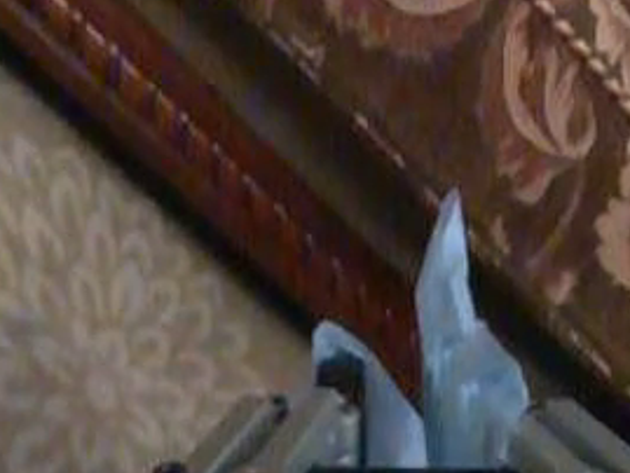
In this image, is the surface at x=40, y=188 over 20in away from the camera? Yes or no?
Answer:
Yes.
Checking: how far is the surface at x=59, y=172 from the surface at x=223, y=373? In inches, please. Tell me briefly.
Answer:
Measured in 3D, the distance from the surface at x=59, y=172 to the surface at x=223, y=373 is 8.9in.
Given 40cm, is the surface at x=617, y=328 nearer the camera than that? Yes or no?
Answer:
No.
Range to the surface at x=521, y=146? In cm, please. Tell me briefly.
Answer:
The surface at x=521, y=146 has a depth from the camera of 67.8cm.
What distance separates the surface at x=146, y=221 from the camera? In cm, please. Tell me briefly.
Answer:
Looking through the camera, the surface at x=146, y=221 is about 84.1cm away.
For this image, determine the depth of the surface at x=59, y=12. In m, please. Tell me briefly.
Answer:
Relative to the camera, the surface at x=59, y=12 sits at a depth of 0.690m.
